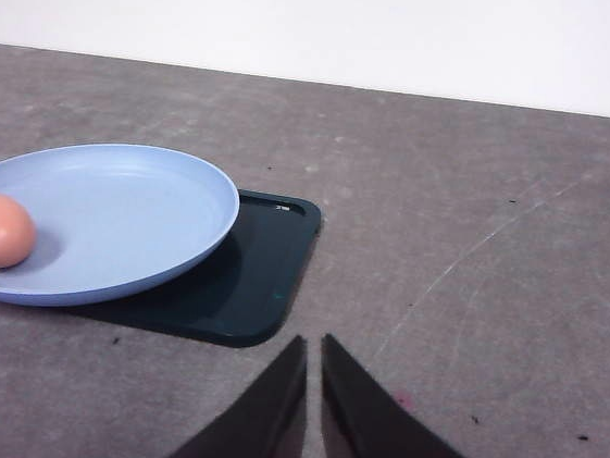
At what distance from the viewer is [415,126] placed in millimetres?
596

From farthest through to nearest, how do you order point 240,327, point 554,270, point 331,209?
point 331,209 → point 554,270 → point 240,327

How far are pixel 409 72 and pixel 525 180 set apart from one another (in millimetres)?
273

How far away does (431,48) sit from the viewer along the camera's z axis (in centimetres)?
66.7

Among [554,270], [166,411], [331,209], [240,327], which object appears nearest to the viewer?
[166,411]

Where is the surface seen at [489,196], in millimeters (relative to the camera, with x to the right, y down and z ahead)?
(171, -30, 454)

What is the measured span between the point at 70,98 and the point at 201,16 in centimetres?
22.5

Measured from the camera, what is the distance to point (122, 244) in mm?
347

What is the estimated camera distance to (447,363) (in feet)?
0.915

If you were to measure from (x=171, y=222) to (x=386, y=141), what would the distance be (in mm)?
279

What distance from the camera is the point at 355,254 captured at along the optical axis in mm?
364

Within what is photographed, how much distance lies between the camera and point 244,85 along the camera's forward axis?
0.686 meters

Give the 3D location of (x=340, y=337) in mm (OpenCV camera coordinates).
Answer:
(21, 65, 291)

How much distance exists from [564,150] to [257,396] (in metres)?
0.573

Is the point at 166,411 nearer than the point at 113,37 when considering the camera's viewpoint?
Yes

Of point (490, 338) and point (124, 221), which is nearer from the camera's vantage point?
point (490, 338)

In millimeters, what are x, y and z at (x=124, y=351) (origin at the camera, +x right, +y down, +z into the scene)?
(-99, 68, 273)

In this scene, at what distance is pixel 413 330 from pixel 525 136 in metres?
0.392

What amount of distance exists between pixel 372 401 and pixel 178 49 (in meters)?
0.741

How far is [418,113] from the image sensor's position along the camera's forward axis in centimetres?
63.6

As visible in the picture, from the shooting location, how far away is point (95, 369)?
262mm

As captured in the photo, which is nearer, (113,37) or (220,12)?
(220,12)

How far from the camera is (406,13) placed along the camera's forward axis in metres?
0.651
